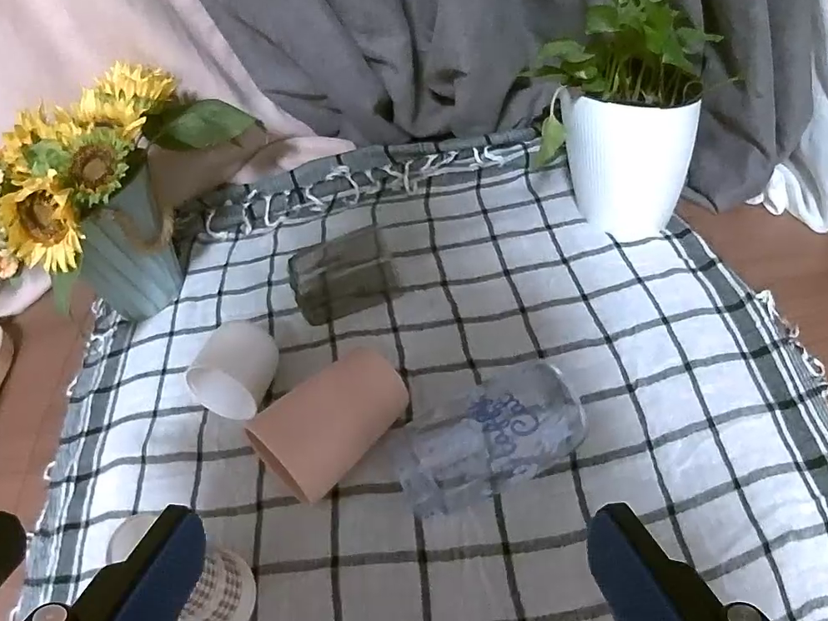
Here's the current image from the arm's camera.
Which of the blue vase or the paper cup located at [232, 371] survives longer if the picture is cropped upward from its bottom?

the blue vase

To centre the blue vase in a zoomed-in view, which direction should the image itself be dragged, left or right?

right

